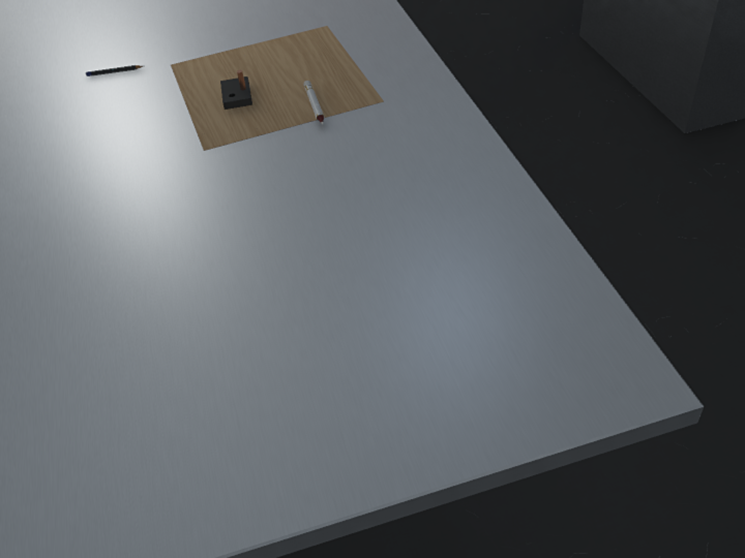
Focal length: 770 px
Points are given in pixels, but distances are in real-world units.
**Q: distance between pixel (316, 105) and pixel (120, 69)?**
34 centimetres.

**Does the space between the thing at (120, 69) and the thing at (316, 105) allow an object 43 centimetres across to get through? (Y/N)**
N.

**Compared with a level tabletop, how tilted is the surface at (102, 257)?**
0 degrees.

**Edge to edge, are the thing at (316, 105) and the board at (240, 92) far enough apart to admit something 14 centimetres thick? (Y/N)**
N.

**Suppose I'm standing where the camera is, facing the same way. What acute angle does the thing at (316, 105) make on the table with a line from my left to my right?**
75 degrees.

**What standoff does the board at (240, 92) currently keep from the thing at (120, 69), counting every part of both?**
15 centimetres.

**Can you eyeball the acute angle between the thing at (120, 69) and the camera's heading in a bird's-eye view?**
86 degrees.

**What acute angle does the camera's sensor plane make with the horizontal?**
45 degrees.

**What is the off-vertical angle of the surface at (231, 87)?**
90 degrees.

